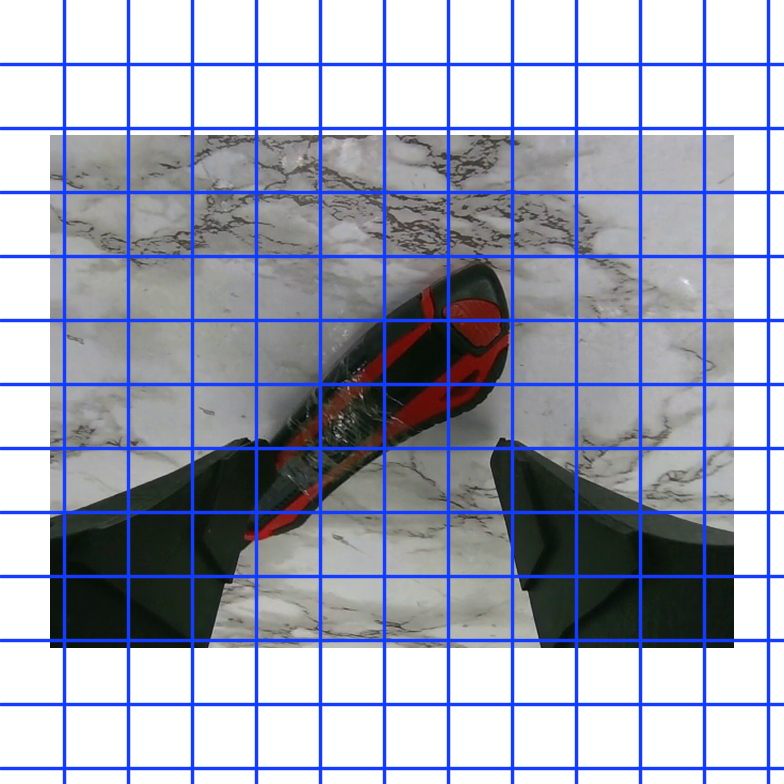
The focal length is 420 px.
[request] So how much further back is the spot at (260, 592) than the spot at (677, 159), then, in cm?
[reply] About 11.0 cm.
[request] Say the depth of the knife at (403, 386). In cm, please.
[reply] About 13.4 cm.
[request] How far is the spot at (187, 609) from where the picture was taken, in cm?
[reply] About 9.7 cm.
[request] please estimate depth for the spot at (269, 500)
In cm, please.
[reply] About 16.0 cm.
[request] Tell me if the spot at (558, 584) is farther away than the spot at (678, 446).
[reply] No.
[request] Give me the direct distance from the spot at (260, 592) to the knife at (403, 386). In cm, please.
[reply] About 15.8 cm.
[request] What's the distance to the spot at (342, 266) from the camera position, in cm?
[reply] About 13.3 cm.
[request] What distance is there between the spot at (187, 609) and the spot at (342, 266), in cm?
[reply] About 10.4 cm.
